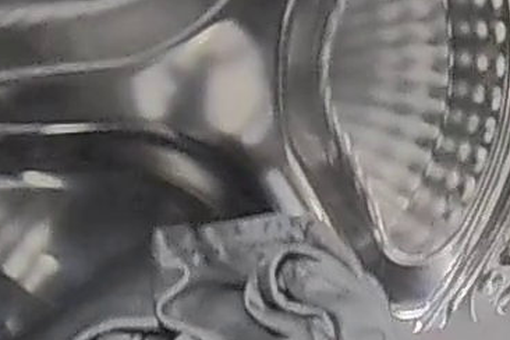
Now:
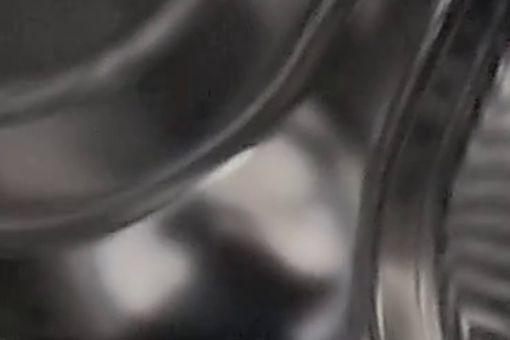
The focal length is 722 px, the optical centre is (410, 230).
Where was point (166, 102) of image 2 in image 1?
[173, 1]
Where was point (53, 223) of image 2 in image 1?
[115, 64]
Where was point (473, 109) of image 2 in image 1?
out of view
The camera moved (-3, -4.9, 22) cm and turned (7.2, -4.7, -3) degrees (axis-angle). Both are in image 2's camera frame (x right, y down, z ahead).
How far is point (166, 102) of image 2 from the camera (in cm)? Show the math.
Match in image 1: (173, 1)
Lens distortion: too large to triangulate
Estimated depth: about 19.3 cm
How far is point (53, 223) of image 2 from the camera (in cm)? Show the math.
Match in image 1: (115, 64)
Lens distortion: too large to triangulate
Estimated depth: about 18.9 cm
